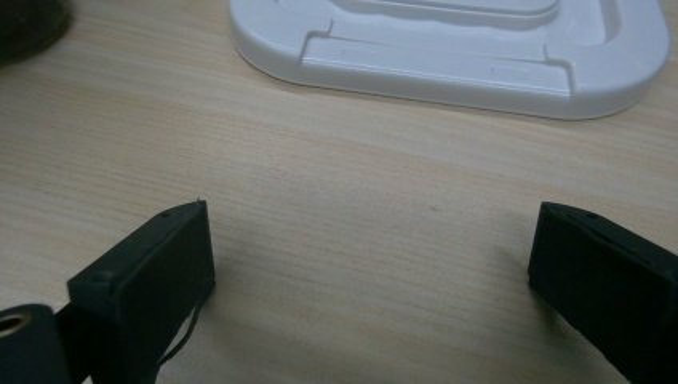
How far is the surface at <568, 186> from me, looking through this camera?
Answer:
About 112 mm from the camera.
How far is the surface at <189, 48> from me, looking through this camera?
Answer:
About 143 mm from the camera.
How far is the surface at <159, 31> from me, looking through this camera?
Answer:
About 148 mm from the camera.
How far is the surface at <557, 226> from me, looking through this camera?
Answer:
About 74 mm from the camera.
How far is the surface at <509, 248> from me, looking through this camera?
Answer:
About 102 mm from the camera.
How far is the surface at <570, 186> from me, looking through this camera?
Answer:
About 112 mm from the camera.
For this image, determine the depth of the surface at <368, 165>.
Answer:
It's about 116 mm away.
